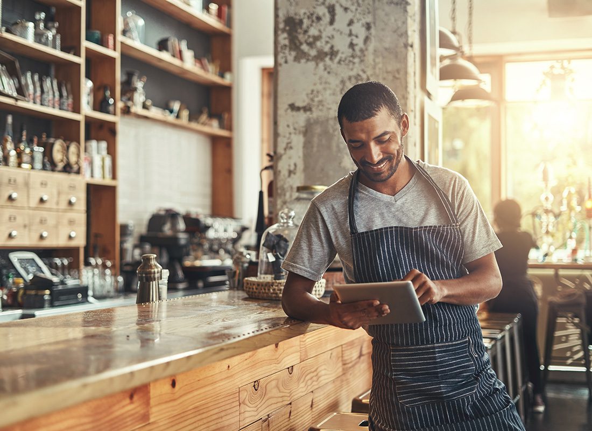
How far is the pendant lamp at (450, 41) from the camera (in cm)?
481.2
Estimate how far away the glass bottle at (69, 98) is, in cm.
506.6
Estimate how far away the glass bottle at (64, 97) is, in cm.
499.2
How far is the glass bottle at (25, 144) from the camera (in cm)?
455.5
